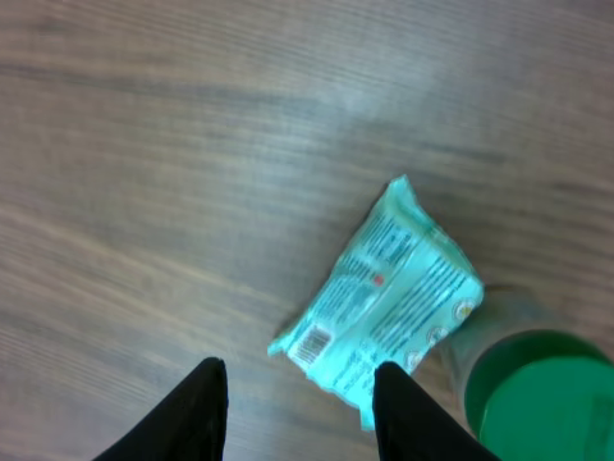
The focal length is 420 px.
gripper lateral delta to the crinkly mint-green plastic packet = 50 mm to the right.
